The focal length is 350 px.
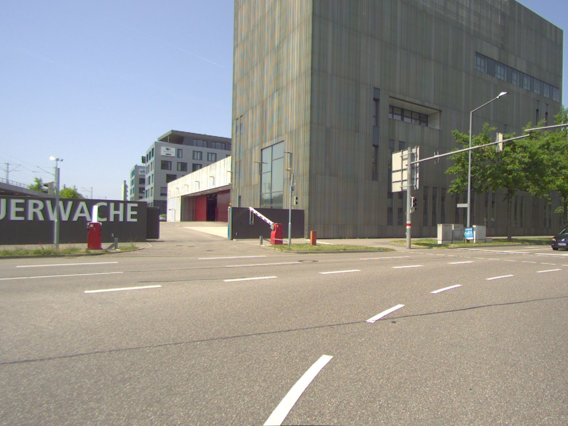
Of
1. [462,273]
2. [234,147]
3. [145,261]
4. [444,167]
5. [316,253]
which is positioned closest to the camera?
[462,273]

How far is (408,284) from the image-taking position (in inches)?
314

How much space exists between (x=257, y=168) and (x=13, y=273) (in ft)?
86.2

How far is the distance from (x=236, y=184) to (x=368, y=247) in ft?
78.1

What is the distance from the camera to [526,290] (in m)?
7.13

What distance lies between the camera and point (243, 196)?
3821cm

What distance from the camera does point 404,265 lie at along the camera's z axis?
37.5 feet

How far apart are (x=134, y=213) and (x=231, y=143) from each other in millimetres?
22362

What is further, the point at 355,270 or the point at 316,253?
the point at 316,253

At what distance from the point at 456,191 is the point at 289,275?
31.9m

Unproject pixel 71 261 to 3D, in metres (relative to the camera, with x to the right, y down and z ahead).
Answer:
(-7.59, 1.65, 12.96)

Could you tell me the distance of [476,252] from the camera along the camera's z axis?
54.3 feet

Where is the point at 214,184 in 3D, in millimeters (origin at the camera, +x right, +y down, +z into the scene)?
(-9355, -3765, 48132)

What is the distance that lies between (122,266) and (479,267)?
11.4 metres

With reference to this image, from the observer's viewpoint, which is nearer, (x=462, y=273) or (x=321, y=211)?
(x=462, y=273)

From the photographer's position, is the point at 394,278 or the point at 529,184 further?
the point at 529,184

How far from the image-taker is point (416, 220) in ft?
107

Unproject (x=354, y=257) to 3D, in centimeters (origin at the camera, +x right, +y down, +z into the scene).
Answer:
(286, 175, 1408)

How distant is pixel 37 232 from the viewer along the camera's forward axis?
18962mm

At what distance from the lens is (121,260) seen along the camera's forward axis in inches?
518

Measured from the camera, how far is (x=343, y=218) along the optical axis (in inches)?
1120

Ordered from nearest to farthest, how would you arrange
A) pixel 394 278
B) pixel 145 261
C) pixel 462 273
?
pixel 394 278
pixel 462 273
pixel 145 261

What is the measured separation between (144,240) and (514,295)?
1931 centimetres
